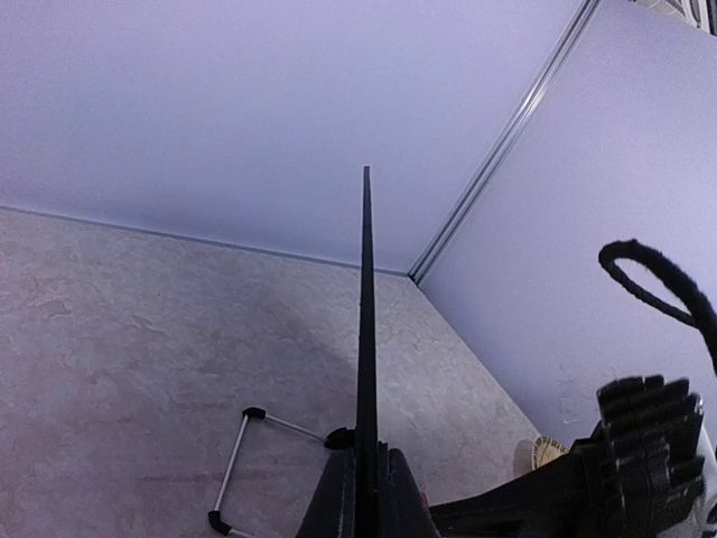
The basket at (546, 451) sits 23 inches from the camera.
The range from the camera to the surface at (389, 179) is 32 inches.
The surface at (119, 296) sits 17 inches from the camera.
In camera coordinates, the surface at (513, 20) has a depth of 27 inches.
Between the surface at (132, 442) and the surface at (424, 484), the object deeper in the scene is the surface at (424, 484).
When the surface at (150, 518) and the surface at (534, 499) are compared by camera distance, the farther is the surface at (150, 518).
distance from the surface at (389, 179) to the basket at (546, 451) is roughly 24 inches
